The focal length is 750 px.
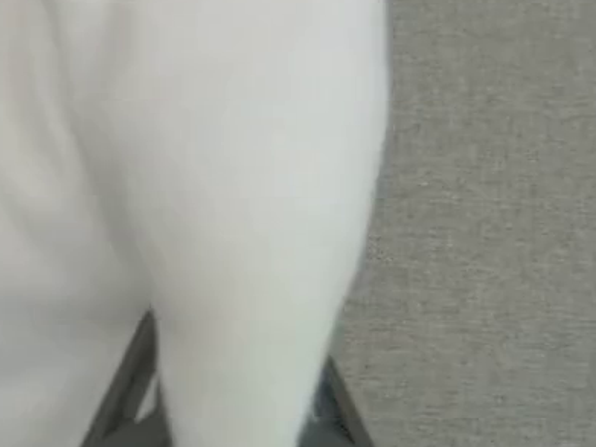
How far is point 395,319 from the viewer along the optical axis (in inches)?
7.06

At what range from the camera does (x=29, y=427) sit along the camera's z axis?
0.102 meters

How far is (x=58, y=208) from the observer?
0.307 feet

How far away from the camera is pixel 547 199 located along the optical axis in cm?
19.6

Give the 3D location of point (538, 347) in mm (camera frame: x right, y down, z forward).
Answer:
(56, 29, 184)

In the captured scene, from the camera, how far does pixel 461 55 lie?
20.5 cm

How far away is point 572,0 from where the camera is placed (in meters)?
0.218

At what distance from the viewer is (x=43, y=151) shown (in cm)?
9.5

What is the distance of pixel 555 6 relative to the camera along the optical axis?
216mm

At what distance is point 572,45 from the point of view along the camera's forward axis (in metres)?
0.213
